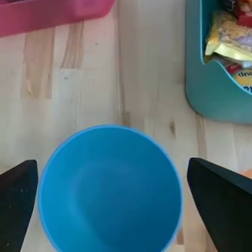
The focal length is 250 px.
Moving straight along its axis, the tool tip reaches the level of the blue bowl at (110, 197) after 171 mm.
